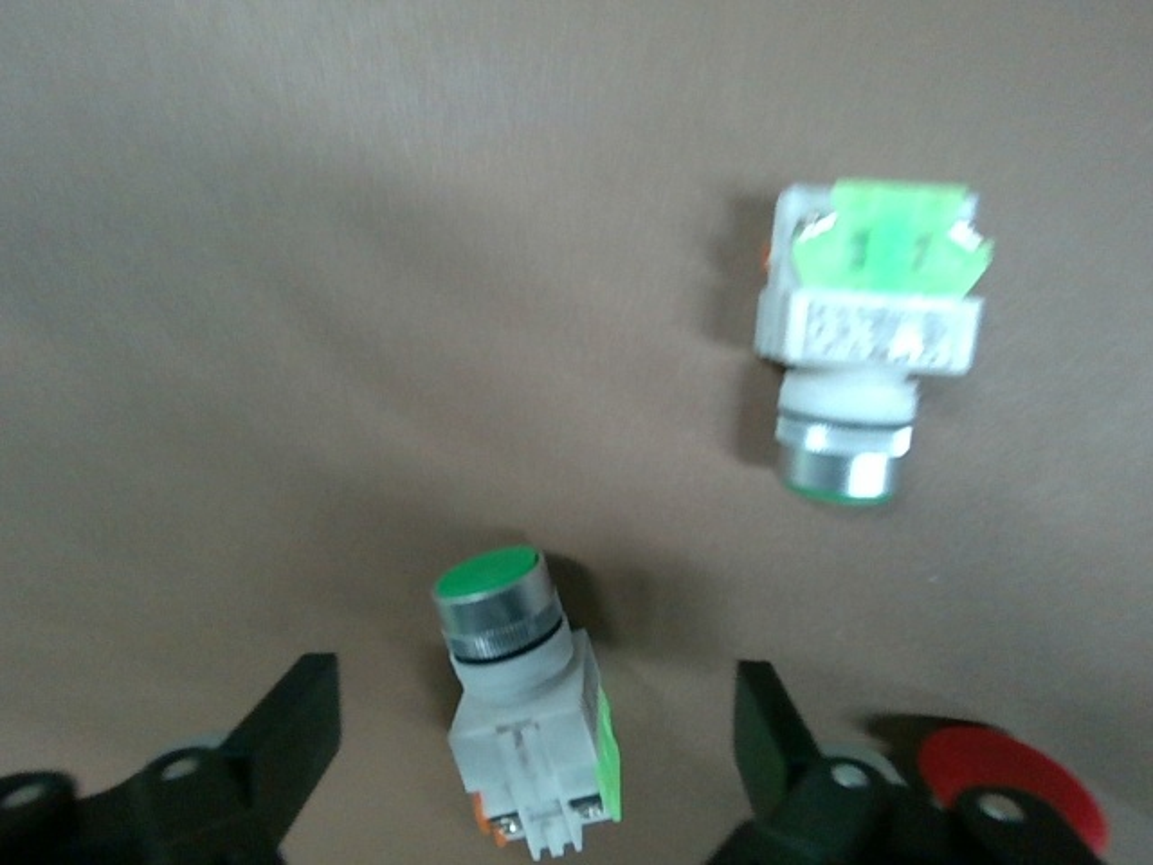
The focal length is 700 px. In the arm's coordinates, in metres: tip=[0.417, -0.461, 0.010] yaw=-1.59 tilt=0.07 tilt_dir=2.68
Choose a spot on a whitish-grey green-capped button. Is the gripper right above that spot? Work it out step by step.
Whitish-grey green-capped button: pixel (523, 714)
Going straight down, the gripper lands at: (538, 704)
Offset right in the image: about -0.001 m
Offset up in the image: about 0.006 m
Image right, in the arm's axes = (cos(yaw), sin(yaw)) = (cos(-1.59), sin(-1.59)) = (-0.019, -1.000)
Image up, in the arm's axes = (-sin(yaw), cos(yaw)) = (1.000, -0.019)
Move = offset right * image right + offset up * image up = -0.001 * (-0.019, -1.000) + 0.006 * (1.000, -0.019) = (0.006, 0.001) m
Goal = tip + move = (0.417, -0.461) + (0.006, 0.001) = (0.423, -0.460) m
Distance to move = sqrt(0.006^2 + 0.001^2) = 0.006 m
Lined up (within 0.02 m)? 0.006 < 0.02, so yes
